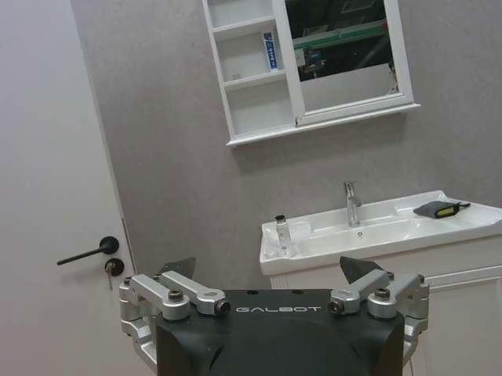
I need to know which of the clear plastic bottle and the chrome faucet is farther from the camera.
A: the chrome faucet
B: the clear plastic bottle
A
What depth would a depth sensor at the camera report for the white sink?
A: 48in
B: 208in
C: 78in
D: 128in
A
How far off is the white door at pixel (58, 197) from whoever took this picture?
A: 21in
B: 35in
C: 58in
B
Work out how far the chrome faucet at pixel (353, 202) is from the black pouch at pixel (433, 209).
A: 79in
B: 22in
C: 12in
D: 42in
C
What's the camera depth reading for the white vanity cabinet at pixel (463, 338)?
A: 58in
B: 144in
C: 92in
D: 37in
D
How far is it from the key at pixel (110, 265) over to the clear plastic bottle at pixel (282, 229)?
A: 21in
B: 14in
A
